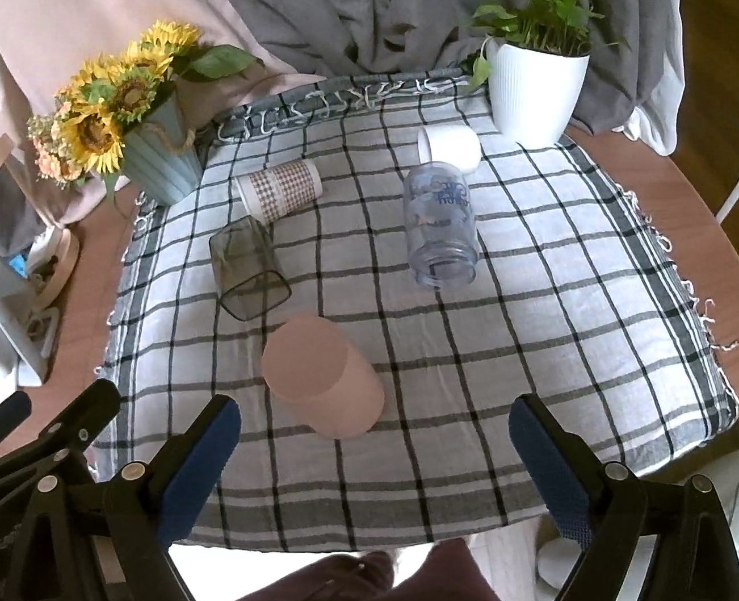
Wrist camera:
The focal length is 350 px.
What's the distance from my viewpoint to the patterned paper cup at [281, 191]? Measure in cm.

37.4 cm

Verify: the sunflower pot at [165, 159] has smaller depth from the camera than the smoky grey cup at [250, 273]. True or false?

false

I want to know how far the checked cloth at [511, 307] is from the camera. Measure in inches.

12.3 in

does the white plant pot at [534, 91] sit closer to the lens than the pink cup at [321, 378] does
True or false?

false

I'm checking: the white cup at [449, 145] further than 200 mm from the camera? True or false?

true

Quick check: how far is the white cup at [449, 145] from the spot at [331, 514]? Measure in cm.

38.5 cm

